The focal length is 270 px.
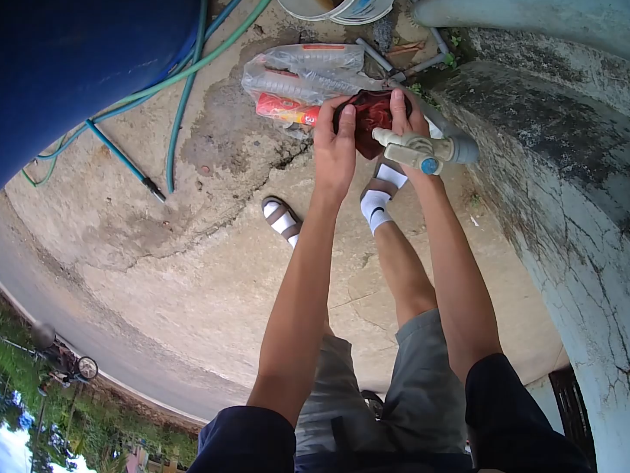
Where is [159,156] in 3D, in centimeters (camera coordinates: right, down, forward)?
(-60.5, -30.4, 86.7)

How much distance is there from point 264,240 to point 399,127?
0.824 meters

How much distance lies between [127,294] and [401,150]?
2.047m

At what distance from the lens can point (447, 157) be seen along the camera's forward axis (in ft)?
0.850

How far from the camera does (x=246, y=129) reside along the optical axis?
2.639 feet

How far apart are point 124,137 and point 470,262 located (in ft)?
3.791

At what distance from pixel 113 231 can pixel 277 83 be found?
47.44 inches

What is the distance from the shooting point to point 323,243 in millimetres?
324

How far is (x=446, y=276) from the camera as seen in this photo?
304mm

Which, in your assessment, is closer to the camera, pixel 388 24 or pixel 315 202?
pixel 315 202

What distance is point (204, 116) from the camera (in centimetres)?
77.2

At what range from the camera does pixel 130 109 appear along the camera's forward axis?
28.65 inches

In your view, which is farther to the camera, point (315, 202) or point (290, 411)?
point (315, 202)

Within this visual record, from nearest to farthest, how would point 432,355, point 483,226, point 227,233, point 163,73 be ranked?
point 432,355 → point 163,73 → point 483,226 → point 227,233

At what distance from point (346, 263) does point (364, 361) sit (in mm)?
1042

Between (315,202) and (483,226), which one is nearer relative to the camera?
(315,202)

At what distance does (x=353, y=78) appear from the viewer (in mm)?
651

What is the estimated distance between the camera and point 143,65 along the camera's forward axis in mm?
432

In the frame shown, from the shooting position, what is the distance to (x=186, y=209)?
103.4 centimetres

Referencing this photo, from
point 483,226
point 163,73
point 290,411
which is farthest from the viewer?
point 483,226

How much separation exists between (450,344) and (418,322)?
0.553 feet

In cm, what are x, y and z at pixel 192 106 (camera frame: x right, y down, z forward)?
(-41.4, -42.8, 74.1)

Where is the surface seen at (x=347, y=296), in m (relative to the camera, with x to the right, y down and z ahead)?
(0.155, 0.289, 1.259)
